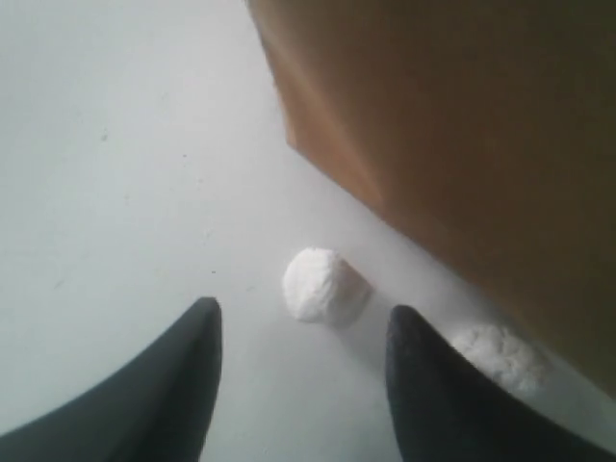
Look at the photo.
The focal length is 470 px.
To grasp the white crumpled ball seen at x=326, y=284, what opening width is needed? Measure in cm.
2.6cm

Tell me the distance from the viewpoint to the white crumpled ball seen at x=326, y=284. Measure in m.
0.126m

